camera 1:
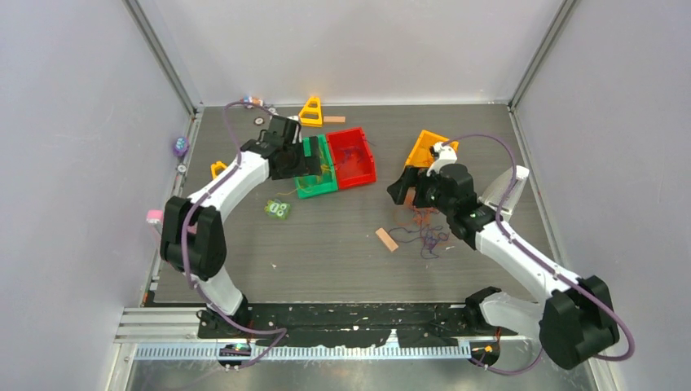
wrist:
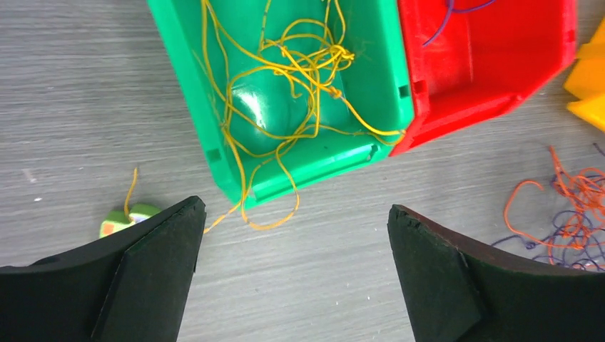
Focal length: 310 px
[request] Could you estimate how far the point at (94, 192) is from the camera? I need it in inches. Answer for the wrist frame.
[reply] 8.8
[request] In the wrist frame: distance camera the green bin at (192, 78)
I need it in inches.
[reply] 5.8
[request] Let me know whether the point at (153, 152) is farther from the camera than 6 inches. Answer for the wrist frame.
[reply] yes
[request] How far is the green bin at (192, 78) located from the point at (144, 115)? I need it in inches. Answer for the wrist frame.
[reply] 3.6
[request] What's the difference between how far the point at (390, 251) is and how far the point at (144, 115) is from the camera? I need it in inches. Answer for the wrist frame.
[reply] 3.5
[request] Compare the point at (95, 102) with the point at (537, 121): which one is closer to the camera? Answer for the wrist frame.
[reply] point at (95, 102)
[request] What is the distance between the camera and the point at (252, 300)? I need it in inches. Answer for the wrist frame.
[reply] 11.2
